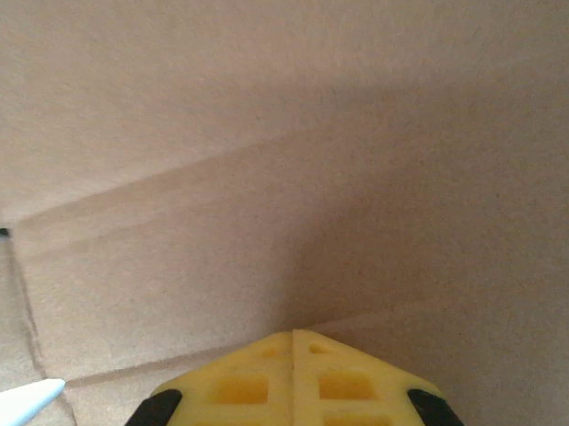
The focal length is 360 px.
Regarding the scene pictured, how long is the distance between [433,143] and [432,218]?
0.064ft

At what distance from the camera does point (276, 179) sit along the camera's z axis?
100mm

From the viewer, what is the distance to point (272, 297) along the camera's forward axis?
0.102 meters

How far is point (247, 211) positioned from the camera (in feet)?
0.334

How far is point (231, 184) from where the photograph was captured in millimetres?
102

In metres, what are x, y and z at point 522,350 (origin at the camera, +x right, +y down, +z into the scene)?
(0.062, 0.036, 0.093)

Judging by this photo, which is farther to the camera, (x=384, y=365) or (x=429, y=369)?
(x=429, y=369)

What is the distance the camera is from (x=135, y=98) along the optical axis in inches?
4.13

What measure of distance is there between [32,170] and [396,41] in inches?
4.40

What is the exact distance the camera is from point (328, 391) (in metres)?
0.071

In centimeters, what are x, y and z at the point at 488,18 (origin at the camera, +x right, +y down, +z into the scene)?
(5.1, -4.9, 9.1)

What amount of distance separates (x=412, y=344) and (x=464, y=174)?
4.7 centimetres

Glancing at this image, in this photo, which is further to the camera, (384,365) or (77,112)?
(77,112)

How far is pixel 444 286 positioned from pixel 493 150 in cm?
3.7

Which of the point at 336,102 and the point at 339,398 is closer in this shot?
the point at 339,398

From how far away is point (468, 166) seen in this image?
93 millimetres

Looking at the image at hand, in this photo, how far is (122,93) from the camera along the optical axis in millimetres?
105

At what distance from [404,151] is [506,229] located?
3.3cm

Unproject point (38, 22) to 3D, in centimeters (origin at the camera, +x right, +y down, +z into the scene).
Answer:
(-7.3, -5.7, 10.8)

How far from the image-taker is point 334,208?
0.099 m

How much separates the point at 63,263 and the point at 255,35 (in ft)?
0.290
